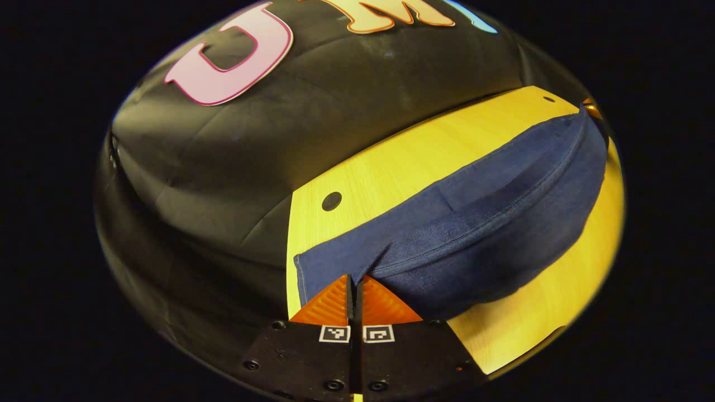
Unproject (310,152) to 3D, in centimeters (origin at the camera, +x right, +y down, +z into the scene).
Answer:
(-11.7, -14.9, 41.7)

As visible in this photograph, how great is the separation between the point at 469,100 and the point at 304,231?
56.8 centimetres

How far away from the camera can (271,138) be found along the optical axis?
0.362 meters

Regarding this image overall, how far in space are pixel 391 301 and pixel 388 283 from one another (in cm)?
5.5

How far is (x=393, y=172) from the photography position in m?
0.336

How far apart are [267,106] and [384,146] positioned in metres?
0.291

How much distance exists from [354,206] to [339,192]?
0.068 metres

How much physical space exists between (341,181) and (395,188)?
14.2cm

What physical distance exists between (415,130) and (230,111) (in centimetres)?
44.0

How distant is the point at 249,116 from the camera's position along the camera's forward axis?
30.0 cm

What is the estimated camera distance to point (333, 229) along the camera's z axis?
32.4 centimetres

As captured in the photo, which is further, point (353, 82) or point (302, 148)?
point (302, 148)

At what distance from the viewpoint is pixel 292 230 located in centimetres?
38.5

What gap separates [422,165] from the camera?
1.014 feet

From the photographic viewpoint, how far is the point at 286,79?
0.838 ft

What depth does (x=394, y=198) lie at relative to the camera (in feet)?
0.966

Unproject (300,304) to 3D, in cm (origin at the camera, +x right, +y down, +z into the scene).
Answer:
(-9.4, 18.9, 24.5)

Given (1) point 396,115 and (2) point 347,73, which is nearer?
(2) point 347,73

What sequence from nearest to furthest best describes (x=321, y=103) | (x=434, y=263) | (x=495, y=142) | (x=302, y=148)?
(x=434, y=263) < (x=495, y=142) < (x=321, y=103) < (x=302, y=148)

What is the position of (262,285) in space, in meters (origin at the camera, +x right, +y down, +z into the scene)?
(-0.401, 0.384, 0.608)

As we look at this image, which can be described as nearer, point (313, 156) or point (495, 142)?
point (495, 142)

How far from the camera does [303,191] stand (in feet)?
1.514

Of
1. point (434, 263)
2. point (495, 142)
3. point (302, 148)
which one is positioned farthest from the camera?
point (302, 148)
